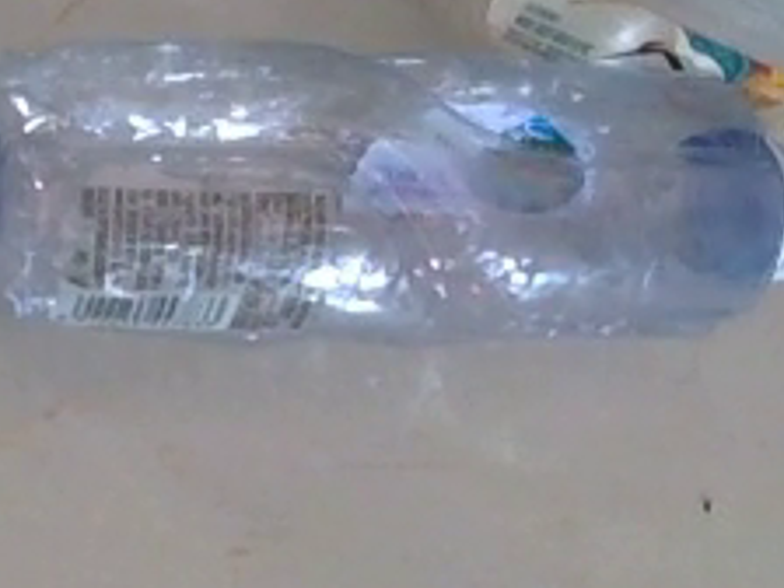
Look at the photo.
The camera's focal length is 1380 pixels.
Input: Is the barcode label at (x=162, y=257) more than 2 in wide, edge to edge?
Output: no
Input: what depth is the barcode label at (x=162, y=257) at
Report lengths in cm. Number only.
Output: 22.2
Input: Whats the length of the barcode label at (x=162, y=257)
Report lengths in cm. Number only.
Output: 4.0
